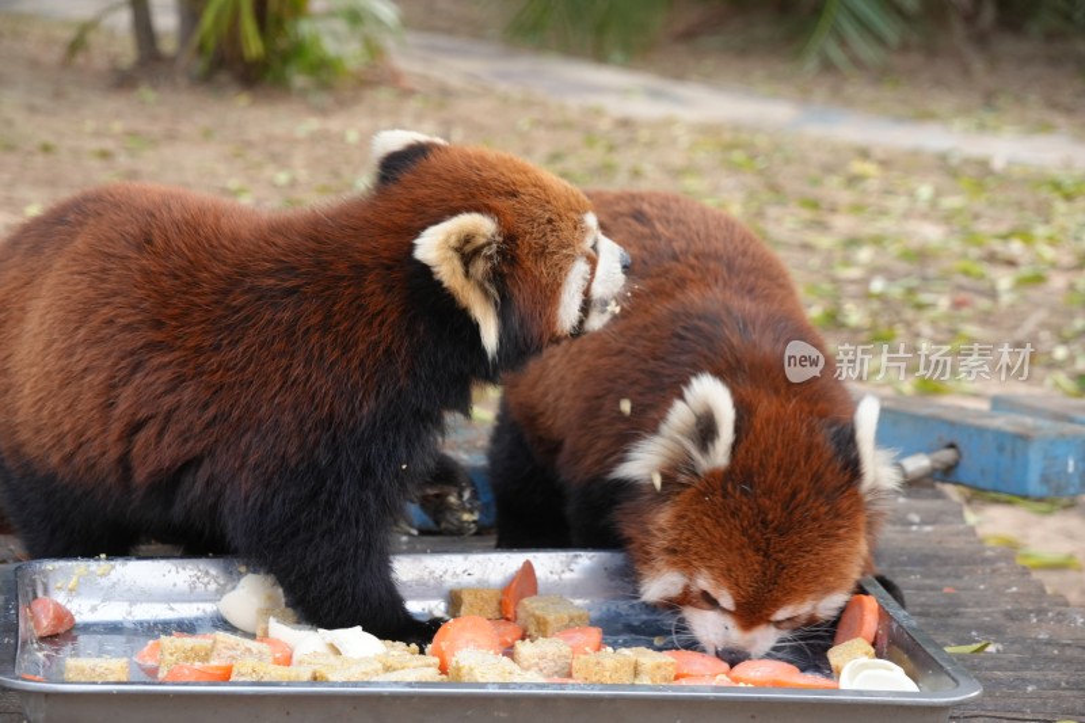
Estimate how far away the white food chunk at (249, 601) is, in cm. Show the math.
Edge pixels: (231, 626), (277, 583)
True size ≈ 16.9 cm
Size in the image = sqrt((277 - 231)^2 + (626 - 583)^2) = 63 px
Focal length ≈ 1310 px
Depth = focal length * true size / size in the image = 1310 * 16.9 / 63 = 351.4 cm
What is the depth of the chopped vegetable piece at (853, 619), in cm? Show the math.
Edge pixels: (870, 595), (870, 645)
True size ≈ 13.5 cm
Size in the image = 645 - 595 = 50 px
Depth = focal length * true size / size in the image = 1310 * 13.5 / 50 = 353.7 cm
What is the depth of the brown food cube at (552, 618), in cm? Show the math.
Edge pixels: (515, 618), (589, 615)
True size ≈ 20.1 cm
Size in the image = sqrt((589 - 515)^2 + (618 - 615)^2) = 74 px
Depth = focal length * true size / size in the image = 1310 * 20.1 / 74 = 355.8 cm
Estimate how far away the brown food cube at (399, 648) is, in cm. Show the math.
Edge pixels: (383, 646), (420, 650)
True size ≈ 9.4 cm
Size in the image = sqrt((420 - 383)^2 + (650 - 646)^2) = 37 px
Depth = focal length * true size / size in the image = 1310 * 9.4 / 37 = 332.8 cm
